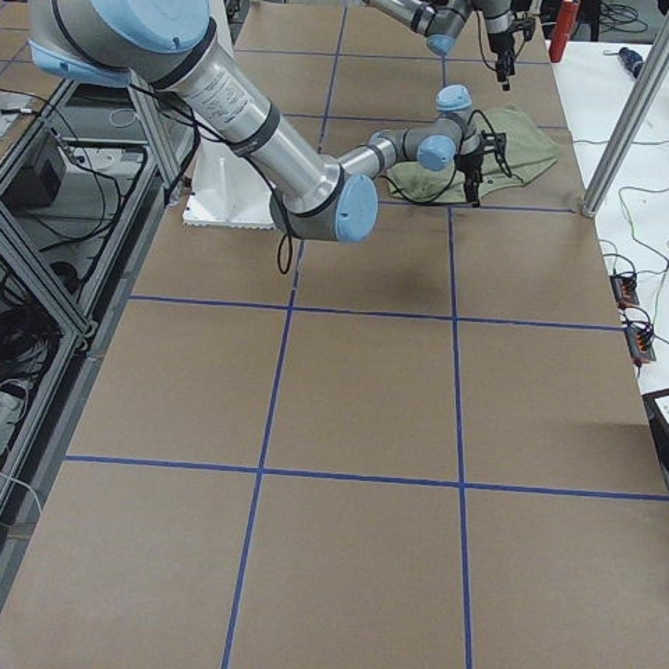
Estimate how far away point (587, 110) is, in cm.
192.6
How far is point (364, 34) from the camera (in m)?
2.025
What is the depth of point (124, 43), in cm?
57.9
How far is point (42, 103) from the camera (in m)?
1.816
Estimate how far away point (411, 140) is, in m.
1.167
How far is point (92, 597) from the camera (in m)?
0.893
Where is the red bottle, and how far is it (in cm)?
(565, 21), 199.8 cm
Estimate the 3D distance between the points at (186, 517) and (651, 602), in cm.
84.3
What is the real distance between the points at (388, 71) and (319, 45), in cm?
31.5
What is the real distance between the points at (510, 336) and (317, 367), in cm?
46.0
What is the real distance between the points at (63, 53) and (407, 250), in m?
0.893
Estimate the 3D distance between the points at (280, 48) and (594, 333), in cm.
157.9
